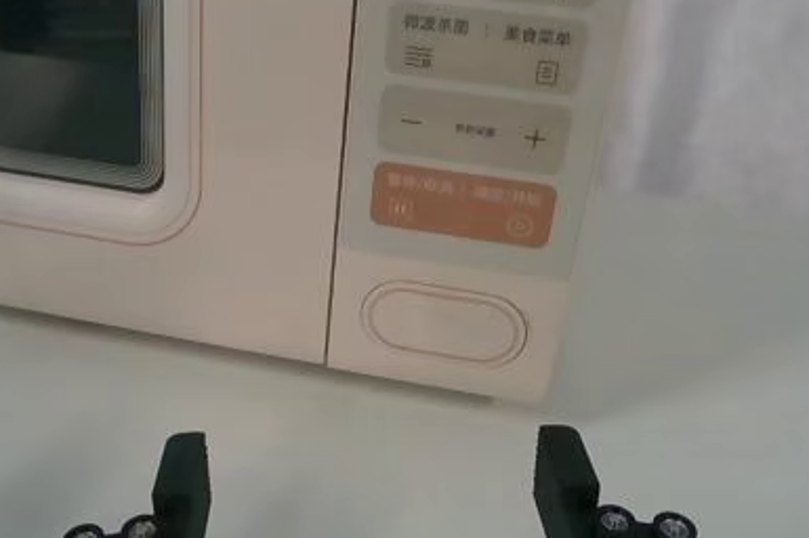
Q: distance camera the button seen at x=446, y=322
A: Looks like 29.1 centimetres.
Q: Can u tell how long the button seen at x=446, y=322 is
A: Roughly 5.8 centimetres.
